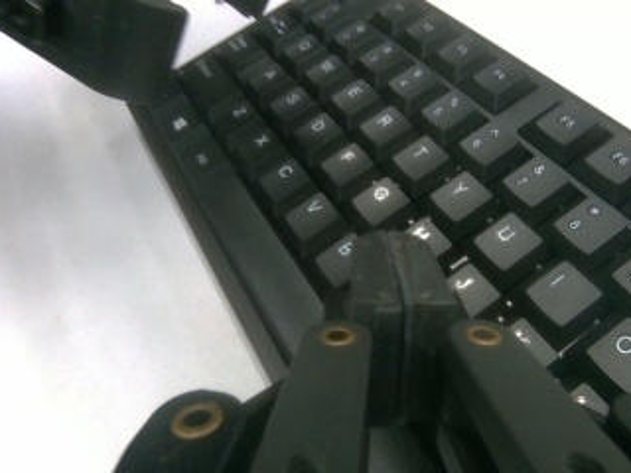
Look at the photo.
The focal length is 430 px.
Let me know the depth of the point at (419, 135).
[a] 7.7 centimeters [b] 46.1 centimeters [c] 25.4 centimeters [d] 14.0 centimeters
[d]
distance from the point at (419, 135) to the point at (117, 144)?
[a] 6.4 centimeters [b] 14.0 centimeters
[b]
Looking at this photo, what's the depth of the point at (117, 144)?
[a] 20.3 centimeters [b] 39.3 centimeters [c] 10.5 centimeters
[a]
